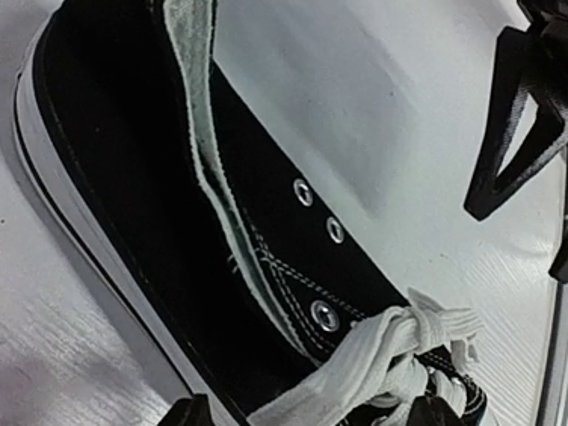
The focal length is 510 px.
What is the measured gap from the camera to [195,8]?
11.4cm

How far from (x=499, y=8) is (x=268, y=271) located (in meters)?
0.414

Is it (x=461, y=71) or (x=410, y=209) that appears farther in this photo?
(x=461, y=71)

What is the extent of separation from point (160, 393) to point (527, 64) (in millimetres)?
183

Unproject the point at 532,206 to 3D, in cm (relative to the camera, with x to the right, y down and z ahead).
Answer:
(18.9, -0.2, 36.2)

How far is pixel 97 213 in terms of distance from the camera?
123mm

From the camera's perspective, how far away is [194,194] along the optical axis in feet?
0.425

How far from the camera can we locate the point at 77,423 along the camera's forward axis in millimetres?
132

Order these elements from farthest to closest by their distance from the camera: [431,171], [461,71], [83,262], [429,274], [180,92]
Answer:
[461,71] → [431,171] → [429,274] → [83,262] → [180,92]

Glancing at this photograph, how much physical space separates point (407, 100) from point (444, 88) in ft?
0.171

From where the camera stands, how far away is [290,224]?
0.493ft

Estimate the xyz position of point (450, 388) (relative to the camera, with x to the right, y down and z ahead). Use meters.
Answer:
(0.058, 0.064, 0.170)

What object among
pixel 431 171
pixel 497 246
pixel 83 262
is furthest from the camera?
pixel 497 246

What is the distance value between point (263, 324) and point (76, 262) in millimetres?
58

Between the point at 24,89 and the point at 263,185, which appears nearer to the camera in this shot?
the point at 24,89

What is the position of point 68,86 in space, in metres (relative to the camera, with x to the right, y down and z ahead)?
(-0.054, -0.030, 0.118)

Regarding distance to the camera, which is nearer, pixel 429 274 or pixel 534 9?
pixel 534 9

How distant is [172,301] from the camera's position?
13.1cm

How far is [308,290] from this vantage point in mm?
140

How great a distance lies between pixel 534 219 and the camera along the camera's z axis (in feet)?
1.186

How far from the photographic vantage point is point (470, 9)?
1.238 ft

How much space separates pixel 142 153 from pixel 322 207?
64mm

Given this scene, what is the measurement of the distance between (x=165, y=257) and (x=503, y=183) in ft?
0.494
